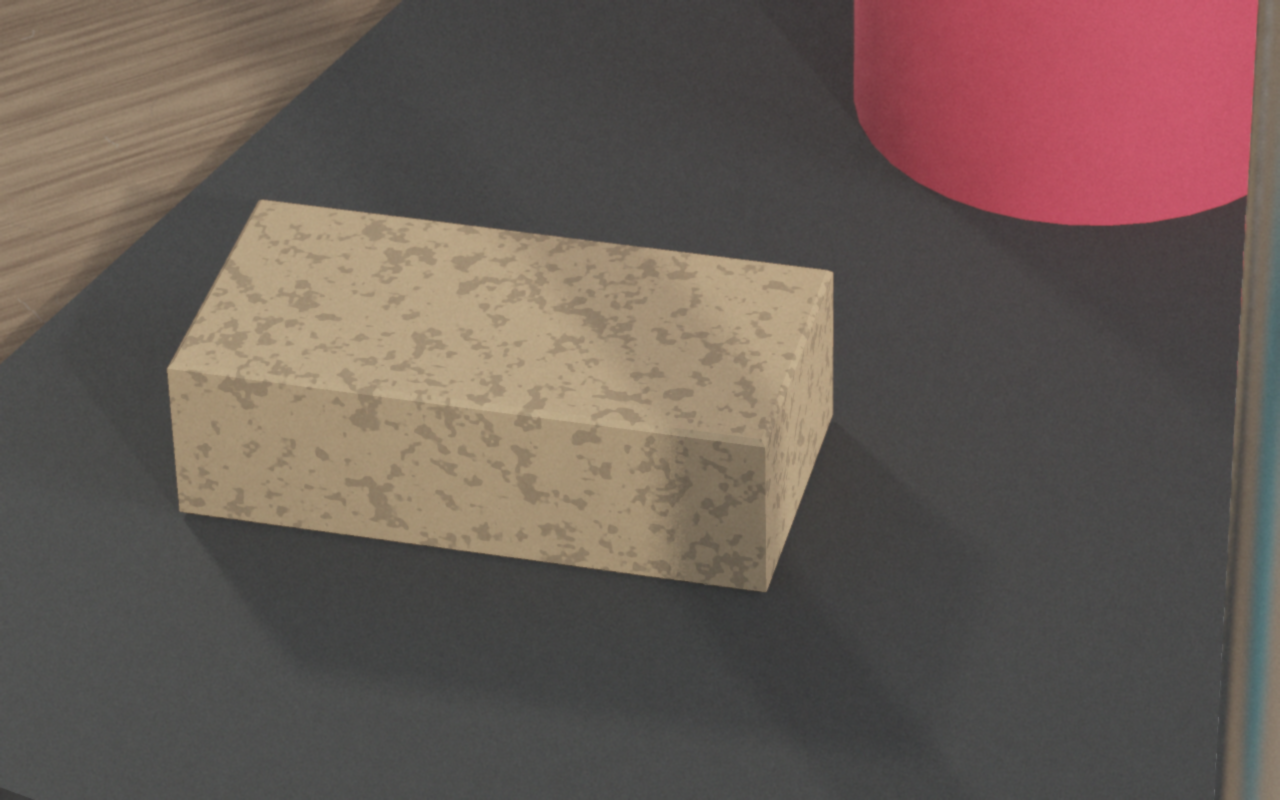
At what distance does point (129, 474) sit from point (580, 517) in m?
0.076

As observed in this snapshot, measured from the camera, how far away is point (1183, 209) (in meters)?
0.895

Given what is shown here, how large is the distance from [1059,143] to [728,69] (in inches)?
2.90

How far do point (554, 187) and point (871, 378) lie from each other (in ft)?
0.247

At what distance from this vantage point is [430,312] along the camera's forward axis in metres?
0.828

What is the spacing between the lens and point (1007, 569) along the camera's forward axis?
82.0 centimetres

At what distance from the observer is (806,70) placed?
93.3cm

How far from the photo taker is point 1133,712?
0.792 meters

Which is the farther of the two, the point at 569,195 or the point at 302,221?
the point at 569,195

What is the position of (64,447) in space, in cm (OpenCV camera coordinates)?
(-9.0, 0.7, 85.0)

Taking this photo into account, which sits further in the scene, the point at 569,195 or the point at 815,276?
the point at 569,195

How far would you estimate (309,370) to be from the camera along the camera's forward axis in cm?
81.6

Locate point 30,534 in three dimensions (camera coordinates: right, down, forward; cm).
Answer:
(-9.3, 2.1, 83.2)

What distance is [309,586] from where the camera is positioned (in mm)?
820

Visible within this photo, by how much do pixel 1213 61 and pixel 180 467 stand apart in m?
0.182

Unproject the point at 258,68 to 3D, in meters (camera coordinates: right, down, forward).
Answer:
(-0.066, -0.058, 0.948)

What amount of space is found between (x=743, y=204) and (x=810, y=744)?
0.140 metres

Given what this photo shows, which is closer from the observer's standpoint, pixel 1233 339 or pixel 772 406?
pixel 772 406

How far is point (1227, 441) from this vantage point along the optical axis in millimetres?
845

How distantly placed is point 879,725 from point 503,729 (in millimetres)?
55

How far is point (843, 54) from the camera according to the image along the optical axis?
0.937 metres
